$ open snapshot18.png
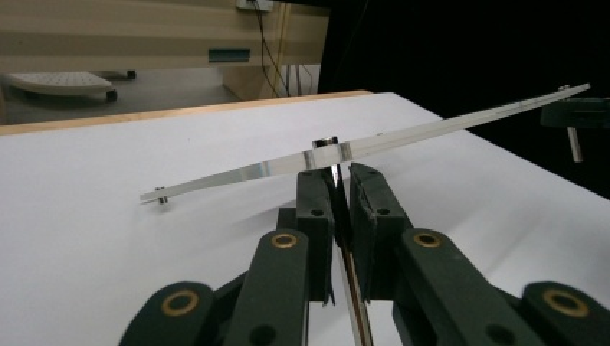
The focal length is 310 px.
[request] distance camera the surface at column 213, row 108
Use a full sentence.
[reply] From the viewpoint of this photo, the surface at column 213, row 108 is 18.5 in away.
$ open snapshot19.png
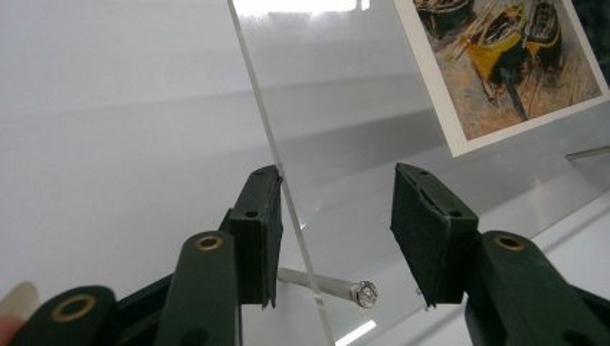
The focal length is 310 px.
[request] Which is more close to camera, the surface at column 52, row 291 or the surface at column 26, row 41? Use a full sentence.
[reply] Checking the surface at column 52, row 291 against the surface at column 26, row 41, the one with less depth is the surface at column 52, row 291.
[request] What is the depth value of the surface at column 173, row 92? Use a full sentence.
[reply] The depth of the surface at column 173, row 92 is 9.0 in.
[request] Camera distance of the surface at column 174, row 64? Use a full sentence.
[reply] The surface at column 174, row 64 lies at roughly 9.9 in from the camera.
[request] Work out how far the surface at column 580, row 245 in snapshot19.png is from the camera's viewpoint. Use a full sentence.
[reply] The camera sees the surface at column 580, row 245 in snapshot19.png at a depth of 8.8 in.
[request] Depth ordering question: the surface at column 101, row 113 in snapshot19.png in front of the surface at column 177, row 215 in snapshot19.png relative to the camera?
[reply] No.
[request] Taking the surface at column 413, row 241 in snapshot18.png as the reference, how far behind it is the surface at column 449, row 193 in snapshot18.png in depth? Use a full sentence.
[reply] Measured from the camera, the surface at column 449, row 193 in snapshot18.png sits behind the surface at column 413, row 241 in snapshot18.png by 12.3 in.
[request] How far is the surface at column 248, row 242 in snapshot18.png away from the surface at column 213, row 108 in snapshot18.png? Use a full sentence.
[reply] The Euclidean distance from the surface at column 248, row 242 in snapshot18.png to the surface at column 213, row 108 in snapshot18.png measures 11.0 in.
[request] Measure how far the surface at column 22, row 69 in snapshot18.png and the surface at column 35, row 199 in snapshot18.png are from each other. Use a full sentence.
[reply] distance from the surface at column 22, row 69 in snapshot18.png to the surface at column 35, row 199 in snapshot18.png is roughly 44.2 in
